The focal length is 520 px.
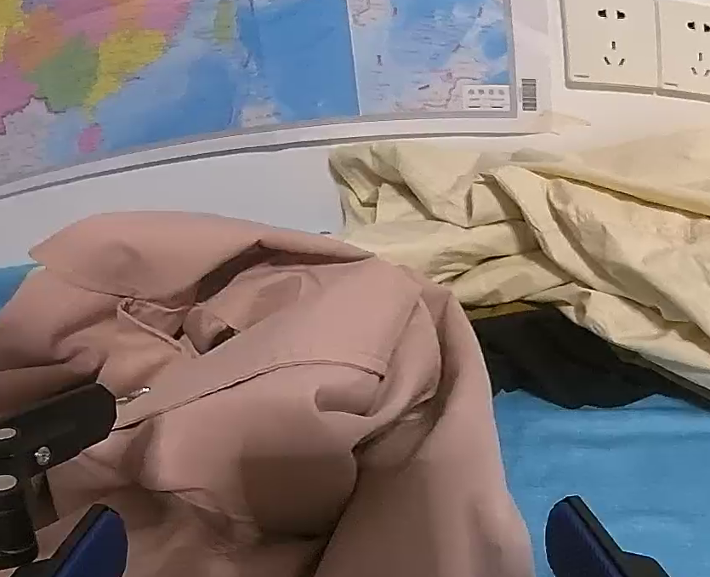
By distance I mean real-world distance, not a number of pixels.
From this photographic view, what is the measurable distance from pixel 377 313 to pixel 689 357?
0.611 ft

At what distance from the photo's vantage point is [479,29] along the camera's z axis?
37.7 centimetres

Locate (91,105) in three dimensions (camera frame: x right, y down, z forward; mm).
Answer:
(-253, -189, 449)

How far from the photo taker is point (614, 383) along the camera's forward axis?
0.295m

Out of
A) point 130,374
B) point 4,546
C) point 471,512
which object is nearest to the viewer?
point 4,546

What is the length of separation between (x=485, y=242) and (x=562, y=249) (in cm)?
5.3

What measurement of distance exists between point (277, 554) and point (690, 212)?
0.927 ft

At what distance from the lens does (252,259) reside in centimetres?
28.1

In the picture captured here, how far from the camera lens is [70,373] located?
0.909 feet

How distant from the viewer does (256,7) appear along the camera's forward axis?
0.392m

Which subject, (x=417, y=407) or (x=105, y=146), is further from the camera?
(x=105, y=146)

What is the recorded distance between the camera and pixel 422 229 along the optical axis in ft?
1.122

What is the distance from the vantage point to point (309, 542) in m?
0.187

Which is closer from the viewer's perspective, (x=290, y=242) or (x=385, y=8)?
(x=290, y=242)

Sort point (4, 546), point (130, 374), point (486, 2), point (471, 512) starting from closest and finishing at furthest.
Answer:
1. point (4, 546)
2. point (471, 512)
3. point (130, 374)
4. point (486, 2)

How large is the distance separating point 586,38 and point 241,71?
11.27 inches

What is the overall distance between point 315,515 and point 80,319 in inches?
7.52

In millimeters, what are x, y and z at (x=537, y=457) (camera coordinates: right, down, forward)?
(101, 89, 263)

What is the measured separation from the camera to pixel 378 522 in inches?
6.38

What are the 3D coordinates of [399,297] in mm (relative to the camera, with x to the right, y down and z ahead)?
(18, 4, 219)

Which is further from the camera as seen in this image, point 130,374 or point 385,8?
point 385,8

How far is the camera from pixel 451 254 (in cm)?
33.1

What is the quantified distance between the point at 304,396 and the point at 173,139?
36.8 centimetres
